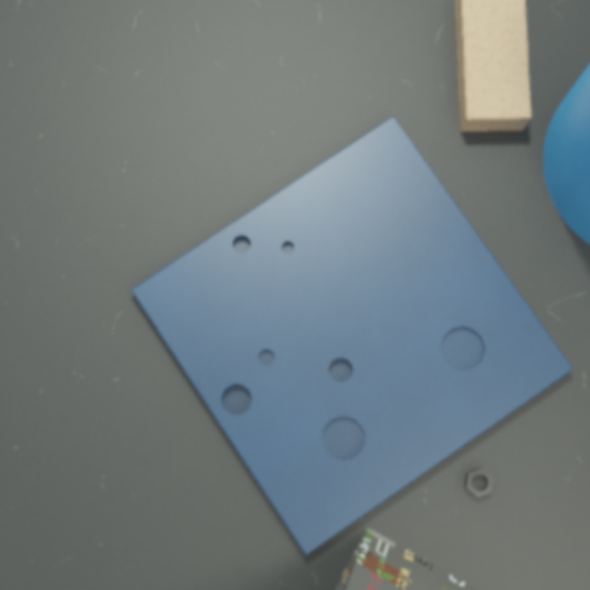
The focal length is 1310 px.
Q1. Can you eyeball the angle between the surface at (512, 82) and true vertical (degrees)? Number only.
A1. 90

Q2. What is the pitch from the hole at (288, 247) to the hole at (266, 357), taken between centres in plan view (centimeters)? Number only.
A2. 5.8

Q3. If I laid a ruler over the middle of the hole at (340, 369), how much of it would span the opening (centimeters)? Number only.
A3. 1.2

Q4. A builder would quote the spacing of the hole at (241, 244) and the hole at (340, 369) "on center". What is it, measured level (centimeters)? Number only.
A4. 8.3

